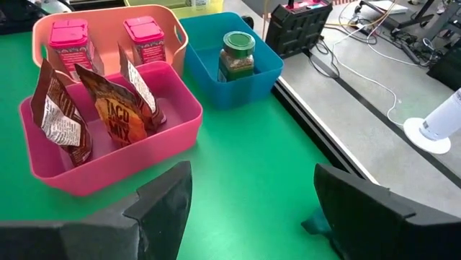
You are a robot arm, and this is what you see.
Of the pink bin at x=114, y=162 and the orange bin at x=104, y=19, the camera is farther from the orange bin.
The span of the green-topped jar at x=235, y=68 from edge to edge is 5 centimeters.
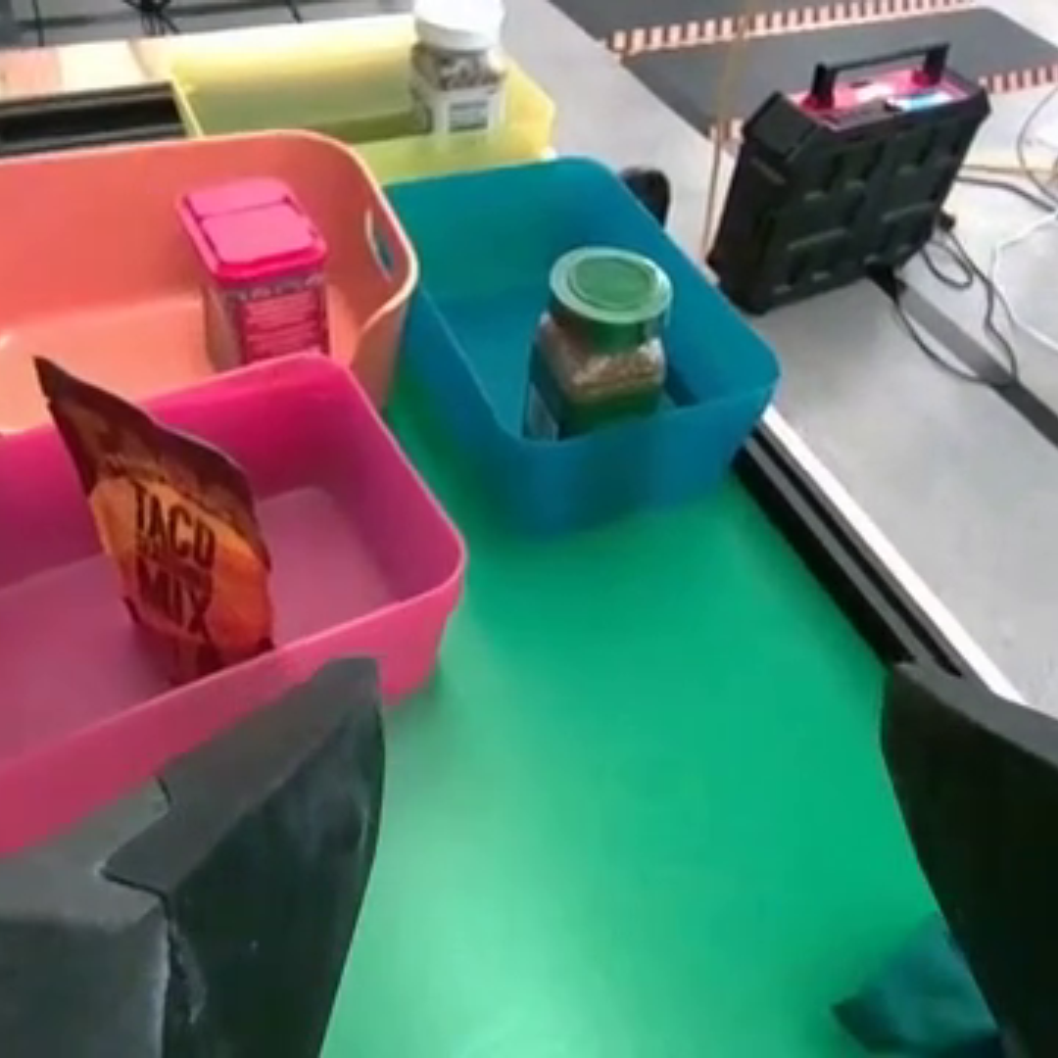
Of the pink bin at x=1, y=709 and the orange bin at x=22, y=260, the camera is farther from the orange bin.
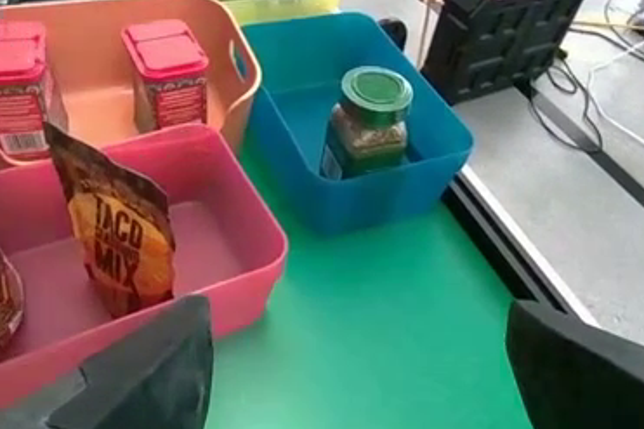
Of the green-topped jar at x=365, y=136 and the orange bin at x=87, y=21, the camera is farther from the orange bin.
